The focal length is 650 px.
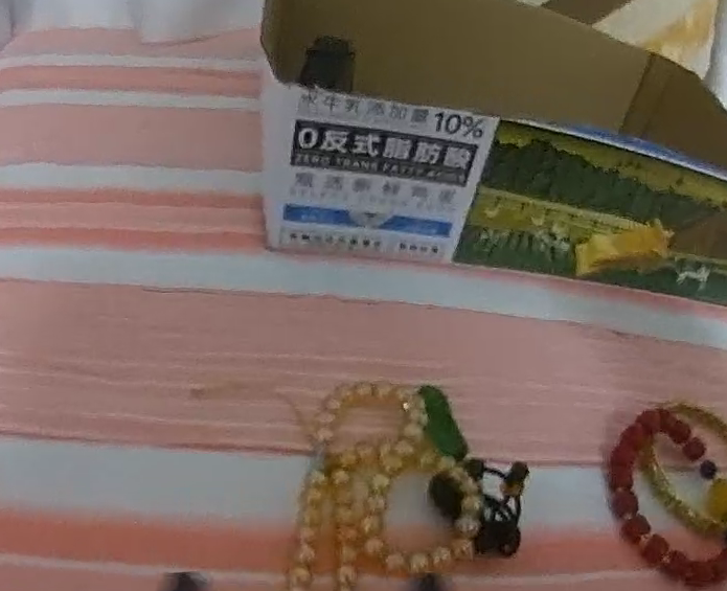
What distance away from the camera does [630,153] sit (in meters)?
0.272

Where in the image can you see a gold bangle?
(709, 467)

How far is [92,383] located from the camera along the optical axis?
0.211m

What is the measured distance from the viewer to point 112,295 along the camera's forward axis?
0.248 m

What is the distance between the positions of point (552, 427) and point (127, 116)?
12.14 inches

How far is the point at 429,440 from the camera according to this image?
0.213 metres

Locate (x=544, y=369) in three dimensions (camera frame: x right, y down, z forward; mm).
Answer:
(76, 29, 262)

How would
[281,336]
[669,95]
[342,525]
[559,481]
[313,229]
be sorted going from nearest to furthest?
[342,525] → [559,481] → [281,336] → [313,229] → [669,95]

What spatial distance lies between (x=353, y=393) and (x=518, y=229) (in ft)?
0.403

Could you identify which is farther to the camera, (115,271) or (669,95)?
(669,95)

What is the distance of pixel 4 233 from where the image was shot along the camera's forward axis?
0.270m

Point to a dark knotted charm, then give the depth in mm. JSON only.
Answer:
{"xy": [480, 503], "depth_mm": 188}

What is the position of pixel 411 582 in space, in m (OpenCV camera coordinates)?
(0.015, 0.083, 0.176)

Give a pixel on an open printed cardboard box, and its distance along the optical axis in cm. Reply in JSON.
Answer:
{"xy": [517, 195], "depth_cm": 28.4}

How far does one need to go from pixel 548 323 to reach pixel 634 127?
0.265 meters

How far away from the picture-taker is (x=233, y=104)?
1.353 ft

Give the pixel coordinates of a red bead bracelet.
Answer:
(638, 497)

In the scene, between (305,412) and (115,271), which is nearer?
(305,412)

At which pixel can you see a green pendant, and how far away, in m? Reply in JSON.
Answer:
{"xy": [437, 415], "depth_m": 0.223}

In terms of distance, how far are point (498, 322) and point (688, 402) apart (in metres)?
0.095

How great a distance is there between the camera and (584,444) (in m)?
0.235

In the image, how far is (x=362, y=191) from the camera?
10.92 inches
